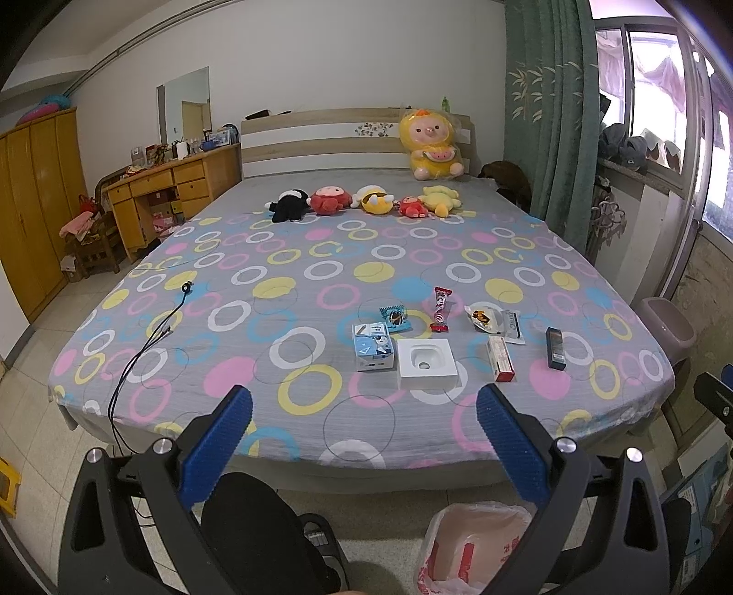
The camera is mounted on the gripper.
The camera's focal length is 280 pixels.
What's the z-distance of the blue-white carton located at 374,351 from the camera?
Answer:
0.463 m
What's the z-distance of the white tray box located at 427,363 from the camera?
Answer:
0.486 m
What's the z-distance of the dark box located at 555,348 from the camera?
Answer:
0.476 m
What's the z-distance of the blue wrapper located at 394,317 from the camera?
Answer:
0.570 m
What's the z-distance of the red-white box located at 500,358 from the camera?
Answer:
0.462 m
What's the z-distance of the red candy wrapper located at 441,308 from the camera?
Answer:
0.580 m
